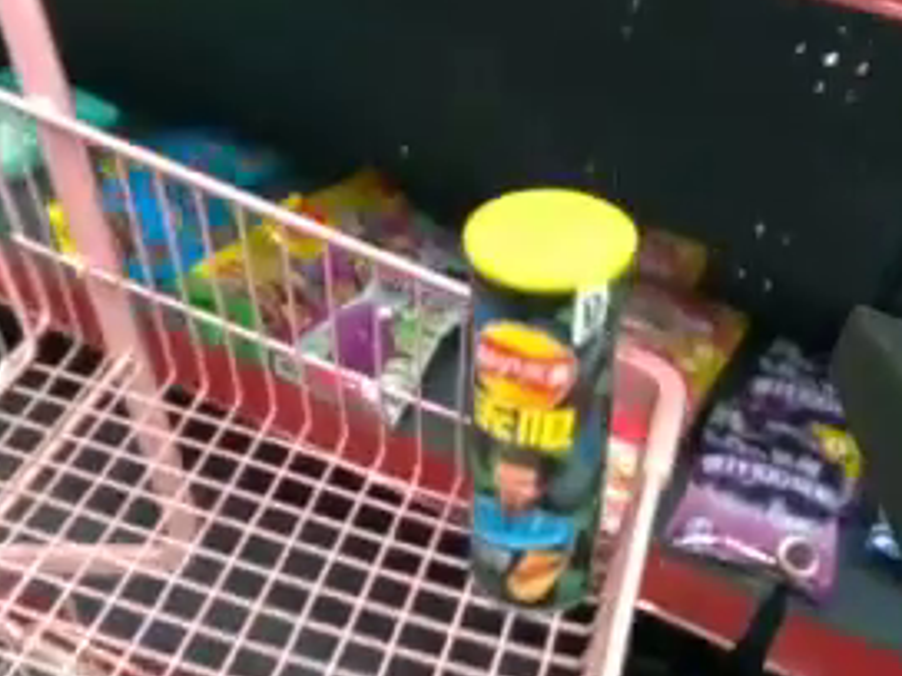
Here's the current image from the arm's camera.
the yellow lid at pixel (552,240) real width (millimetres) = 70
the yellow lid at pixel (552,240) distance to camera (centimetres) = 43.7
